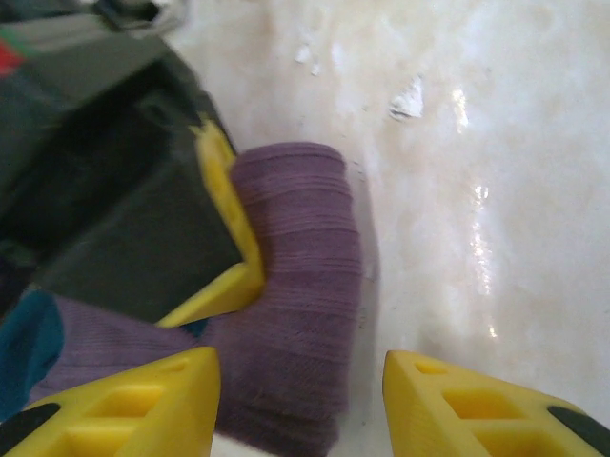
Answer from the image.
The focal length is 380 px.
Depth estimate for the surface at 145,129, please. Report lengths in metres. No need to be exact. About 0.08 m
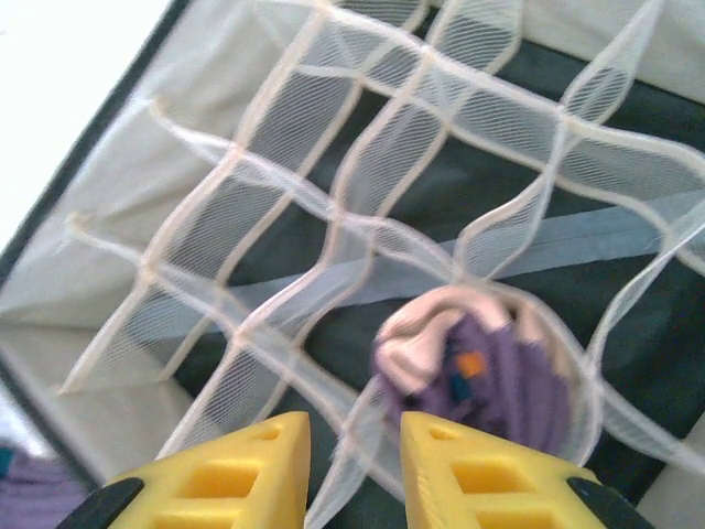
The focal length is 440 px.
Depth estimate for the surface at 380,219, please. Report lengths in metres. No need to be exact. About 0.27 m
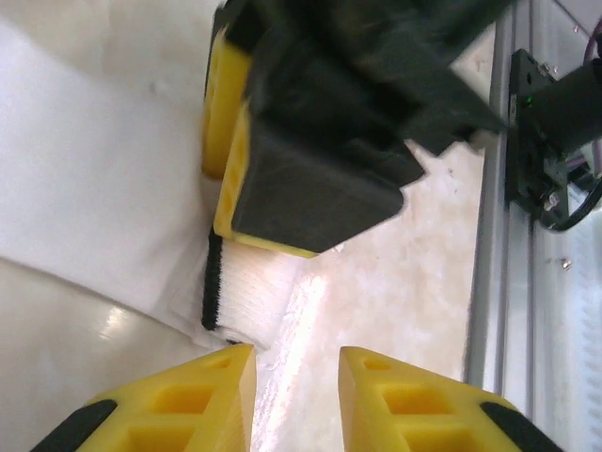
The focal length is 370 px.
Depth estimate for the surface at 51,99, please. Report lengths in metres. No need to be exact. About 0.15 m
